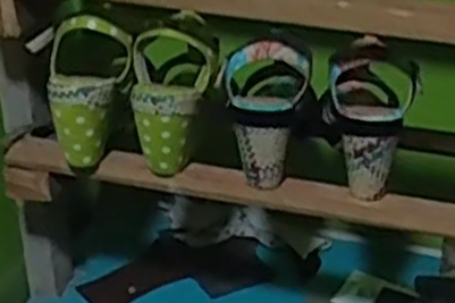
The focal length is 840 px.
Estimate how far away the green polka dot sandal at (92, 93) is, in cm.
80.5
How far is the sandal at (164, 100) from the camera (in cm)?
80.5
